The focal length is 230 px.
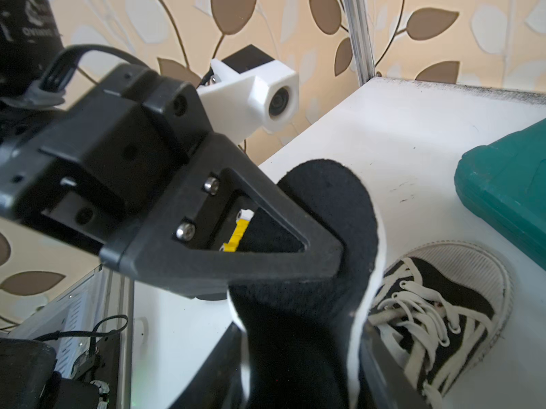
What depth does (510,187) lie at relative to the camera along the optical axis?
0.665ft

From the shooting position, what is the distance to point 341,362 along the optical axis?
0.245 feet

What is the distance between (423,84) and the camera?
1.505 feet

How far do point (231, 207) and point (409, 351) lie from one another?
0.15 meters

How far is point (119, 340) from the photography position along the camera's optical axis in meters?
0.40

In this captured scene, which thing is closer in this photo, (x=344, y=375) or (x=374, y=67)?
(x=344, y=375)

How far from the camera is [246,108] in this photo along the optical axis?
14.3 centimetres

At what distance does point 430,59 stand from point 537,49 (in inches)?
7.05

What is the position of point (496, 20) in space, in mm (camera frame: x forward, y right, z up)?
(328, 355, 273)

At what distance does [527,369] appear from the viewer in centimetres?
16.4

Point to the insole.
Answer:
(330, 195)

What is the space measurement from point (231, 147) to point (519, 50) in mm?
498

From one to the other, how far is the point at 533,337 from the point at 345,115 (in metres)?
0.46

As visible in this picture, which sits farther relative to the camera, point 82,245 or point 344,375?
point 82,245

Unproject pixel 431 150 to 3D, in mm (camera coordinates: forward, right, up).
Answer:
(341, 252, 80)

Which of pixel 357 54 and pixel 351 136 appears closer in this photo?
pixel 351 136

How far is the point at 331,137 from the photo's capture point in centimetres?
48.2

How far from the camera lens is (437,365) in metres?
0.15
